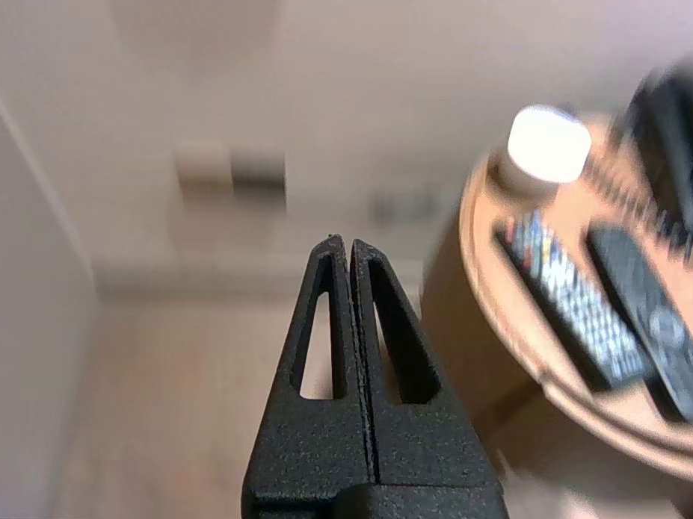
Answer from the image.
Input: depth from camera for the floor at (165, 413)
Measure in cm. Round it.
Output: 93 centimeters
Input: I need to know: is the point at (241, 325) over 200 centimeters from the camera? Reply YES or NO.
Output: NO
Input: Tell me if the point at (154, 345) is nearer to the camera than 45 centimeters. Reply YES or NO.
Output: NO
Input: what is distance of the point at (182, 340) to the camera
Measure in cm. Round it.
Output: 104 centimeters
Input: Find the distance between the point at (9, 33) and the camera. Measure in cm. Round it.
Output: 62 centimeters
Input: Give me the range from the camera to the point at (219, 453). Measure in cm. Round it.
Output: 90 centimeters
Input: Can you tell how far the point at (220, 358) is from the camera? Measure in cm. Round it.
Output: 102 centimeters
Input: Let me check the distance from the floor at (165, 413) to the point at (219, 453). Measure in cm. Round it.
Output: 14 centimeters
